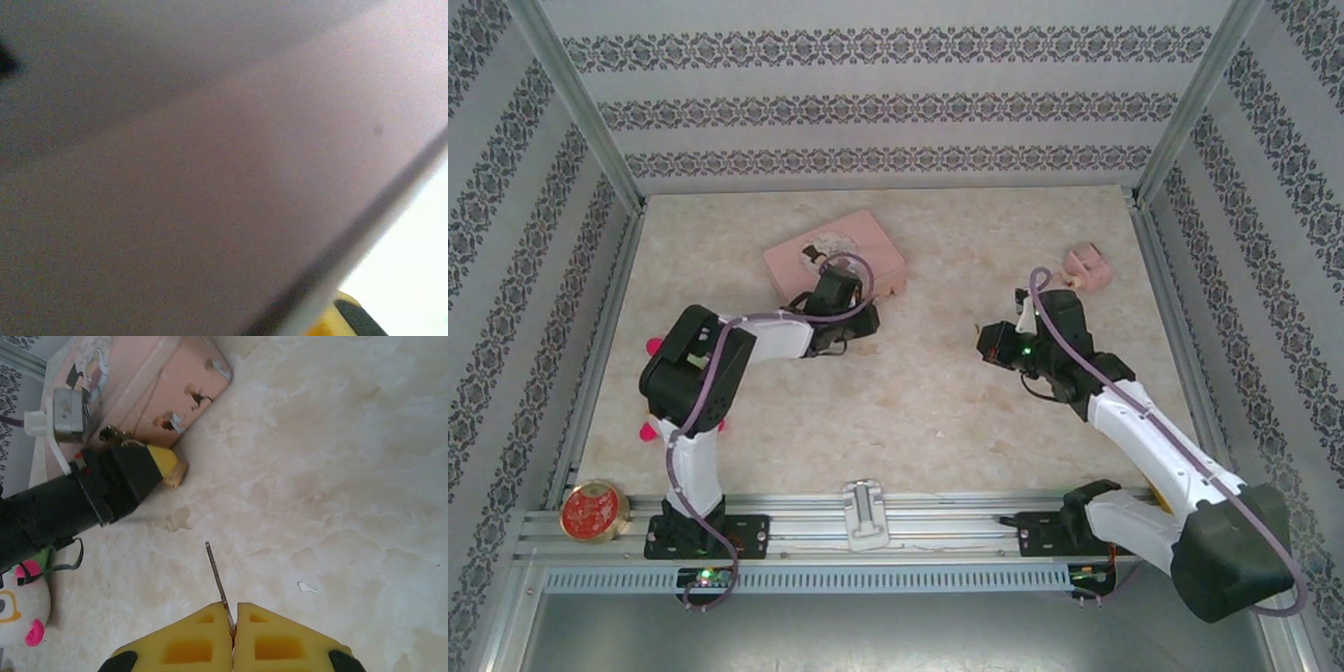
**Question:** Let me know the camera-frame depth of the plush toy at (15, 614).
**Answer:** 43.4 cm.

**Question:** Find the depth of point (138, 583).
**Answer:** 35.7 cm.

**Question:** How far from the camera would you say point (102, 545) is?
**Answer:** 42.4 cm.

